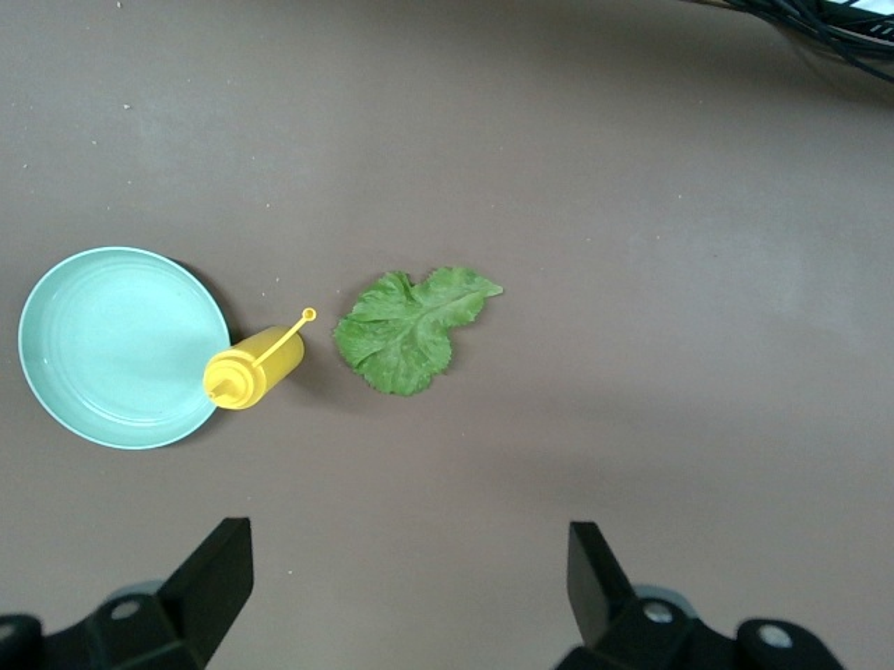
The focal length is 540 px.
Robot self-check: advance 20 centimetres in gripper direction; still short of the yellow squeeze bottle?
yes
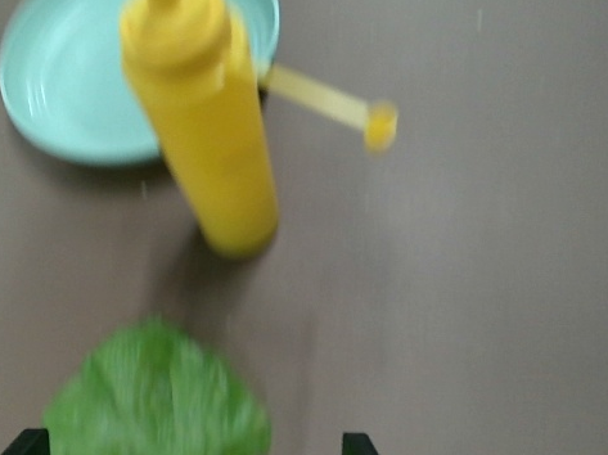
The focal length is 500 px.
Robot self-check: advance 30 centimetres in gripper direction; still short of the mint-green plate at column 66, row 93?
no
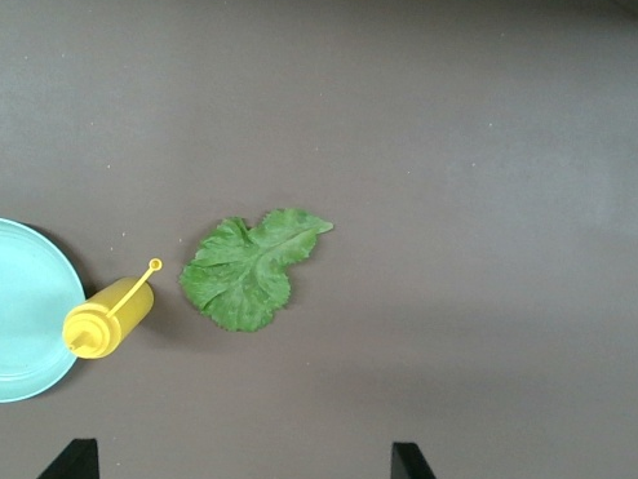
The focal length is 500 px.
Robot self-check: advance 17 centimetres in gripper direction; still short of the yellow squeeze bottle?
yes
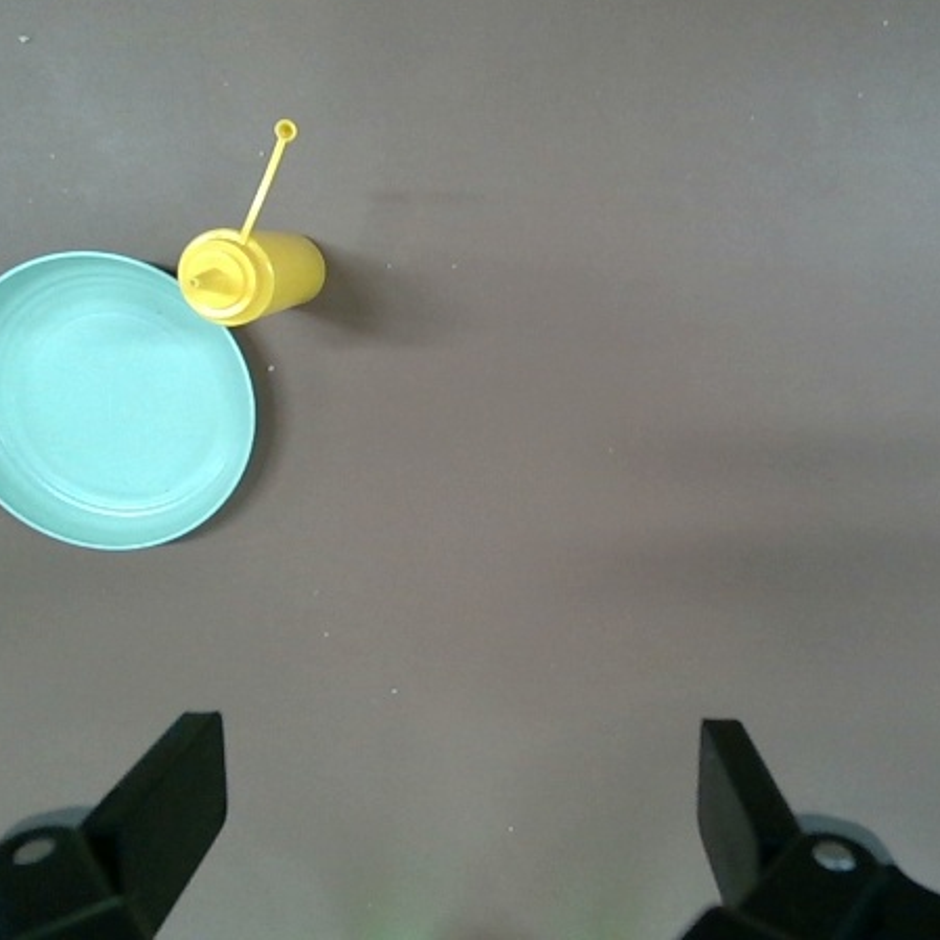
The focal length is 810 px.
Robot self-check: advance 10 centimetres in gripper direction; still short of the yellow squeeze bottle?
yes
